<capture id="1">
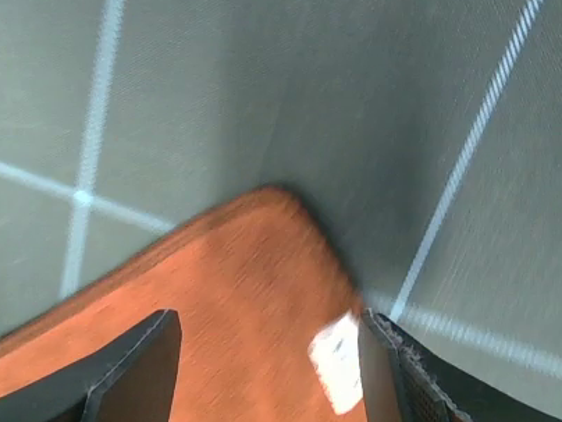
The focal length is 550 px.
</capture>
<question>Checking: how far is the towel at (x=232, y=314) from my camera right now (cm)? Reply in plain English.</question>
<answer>Approximately 18.0 cm.</answer>
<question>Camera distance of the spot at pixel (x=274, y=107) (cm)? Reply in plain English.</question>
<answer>It's 16.1 cm away.</answer>
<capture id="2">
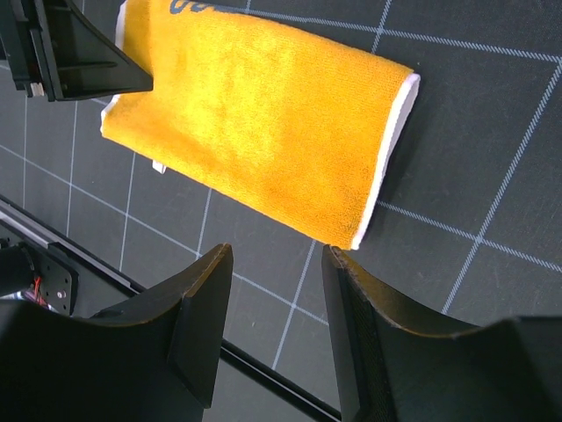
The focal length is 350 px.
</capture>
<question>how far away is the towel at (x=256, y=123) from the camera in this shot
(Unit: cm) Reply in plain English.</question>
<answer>Estimated at 25.9 cm.</answer>
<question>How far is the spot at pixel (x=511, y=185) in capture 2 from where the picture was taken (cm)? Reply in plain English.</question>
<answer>I'd say 20.4 cm.</answer>
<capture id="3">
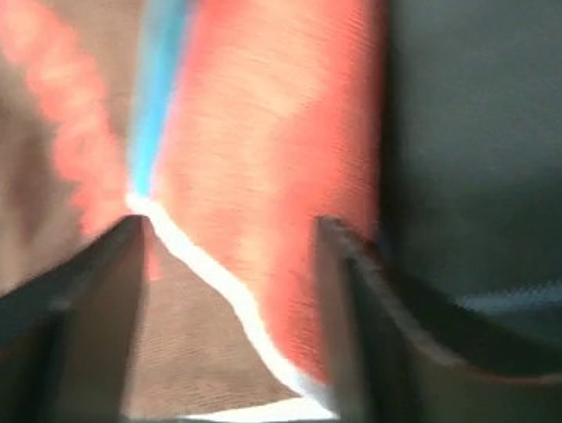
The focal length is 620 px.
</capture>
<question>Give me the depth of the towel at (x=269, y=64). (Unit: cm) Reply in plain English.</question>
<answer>The towel at (x=269, y=64) sits about 16.7 cm away.</answer>
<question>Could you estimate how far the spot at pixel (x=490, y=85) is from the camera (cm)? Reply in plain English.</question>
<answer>I'd say 14.1 cm.</answer>
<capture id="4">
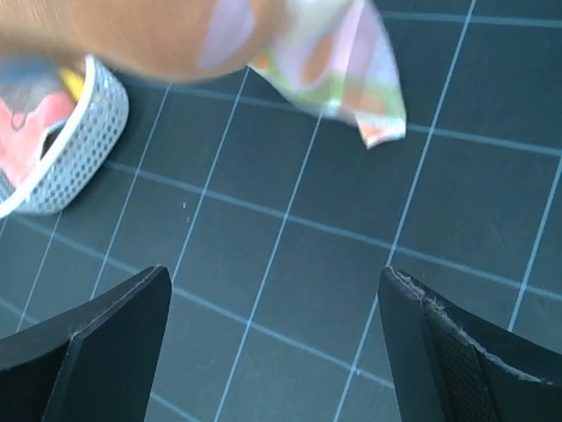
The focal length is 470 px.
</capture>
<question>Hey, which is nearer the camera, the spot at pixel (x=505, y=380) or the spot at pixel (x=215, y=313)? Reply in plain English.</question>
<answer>The spot at pixel (x=505, y=380), it seems.</answer>
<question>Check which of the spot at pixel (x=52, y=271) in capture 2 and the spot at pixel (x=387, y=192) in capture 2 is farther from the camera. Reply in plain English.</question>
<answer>The farther one is the spot at pixel (x=52, y=271) in capture 2.</answer>
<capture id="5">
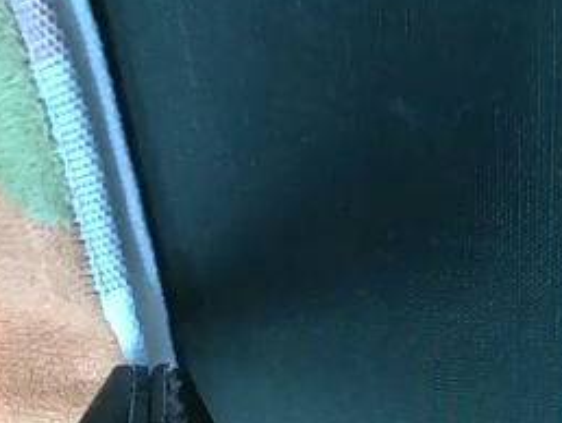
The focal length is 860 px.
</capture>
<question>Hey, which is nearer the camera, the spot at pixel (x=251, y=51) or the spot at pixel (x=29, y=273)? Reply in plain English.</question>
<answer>Should be the spot at pixel (x=251, y=51).</answer>
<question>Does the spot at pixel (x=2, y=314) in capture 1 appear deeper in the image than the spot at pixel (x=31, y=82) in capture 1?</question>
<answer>yes</answer>
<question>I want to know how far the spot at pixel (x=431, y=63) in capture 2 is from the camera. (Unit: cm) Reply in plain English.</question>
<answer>Depth: 21.4 cm.</answer>
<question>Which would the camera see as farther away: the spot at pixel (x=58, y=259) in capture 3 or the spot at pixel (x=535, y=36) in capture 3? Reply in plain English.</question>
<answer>Probably the spot at pixel (x=58, y=259) in capture 3.</answer>
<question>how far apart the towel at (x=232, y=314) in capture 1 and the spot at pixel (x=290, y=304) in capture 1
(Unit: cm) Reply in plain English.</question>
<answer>Around 2.0 cm.</answer>
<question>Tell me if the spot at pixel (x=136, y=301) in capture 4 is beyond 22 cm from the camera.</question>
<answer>no</answer>
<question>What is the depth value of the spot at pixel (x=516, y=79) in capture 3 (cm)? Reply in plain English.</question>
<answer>Estimated at 13.7 cm.</answer>
